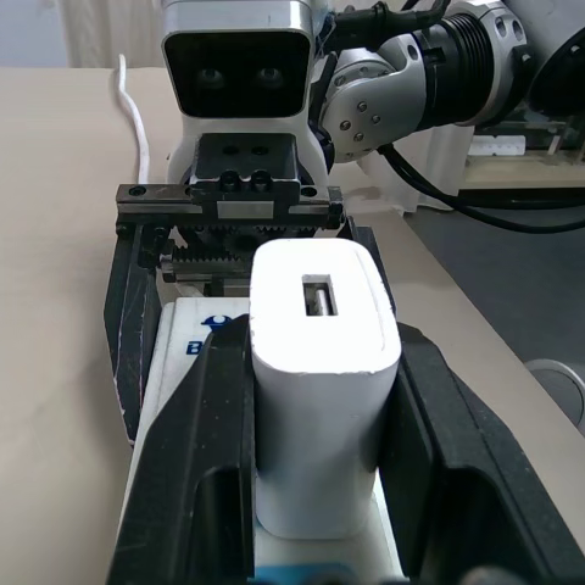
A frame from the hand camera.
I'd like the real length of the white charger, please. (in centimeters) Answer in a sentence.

It's about 5.6 cm long.

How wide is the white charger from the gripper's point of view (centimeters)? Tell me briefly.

Looks like 2.0 cm.

